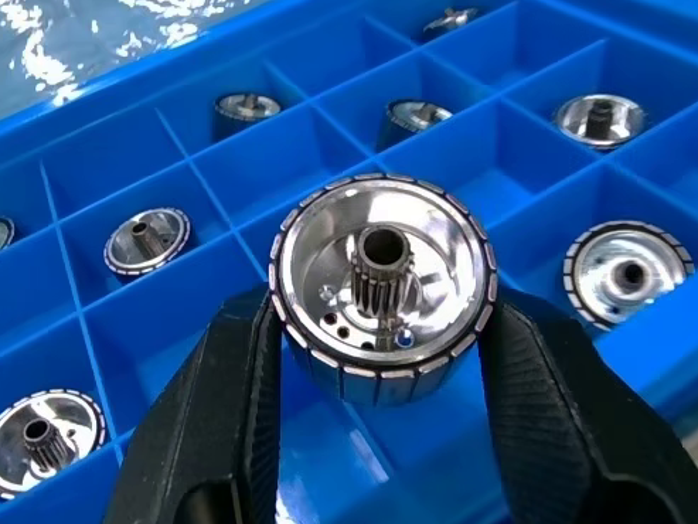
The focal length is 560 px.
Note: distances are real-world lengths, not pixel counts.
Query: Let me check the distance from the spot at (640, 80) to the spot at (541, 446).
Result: 17.5 centimetres
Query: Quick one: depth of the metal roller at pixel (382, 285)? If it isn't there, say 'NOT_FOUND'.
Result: 8.8 centimetres
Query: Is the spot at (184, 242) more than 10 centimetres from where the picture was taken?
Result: yep
